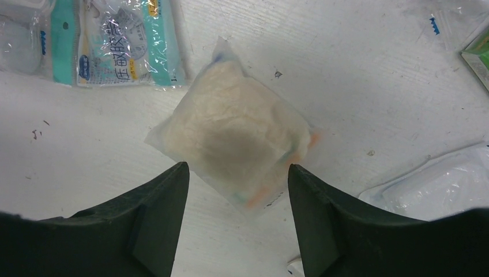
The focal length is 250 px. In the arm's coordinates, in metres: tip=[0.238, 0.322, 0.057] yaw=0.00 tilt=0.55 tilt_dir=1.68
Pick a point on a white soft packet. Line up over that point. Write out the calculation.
White soft packet: pixel (234, 131)
Where the gripper would land: (240, 151)
Gap right in the picture ≈ -0.004 m
Gap up in the picture ≈ 0.015 m
Picture right, in the arm's axes = (cos(yaw), sin(yaw)) = (cos(0.00), sin(0.00)) = (1.000, 0.000)
Picture up, in the arm's axes = (-sin(yaw), cos(yaw)) = (0.000, 1.000)
Move = gap right × picture right + gap up × picture up = -0.004 × (1.000, 0.000) + 0.015 × (0.000, 1.000) = (-0.004, 0.015) m
Goal = tip + move = (0.238, 0.322) + (-0.004, 0.015) = (0.234, 0.337) m
Length of the move = √((-0.004)² + 0.015²) = 0.016 m
Lined up before the move (within 0.02 m)? 0.016 < 0.02, so yes
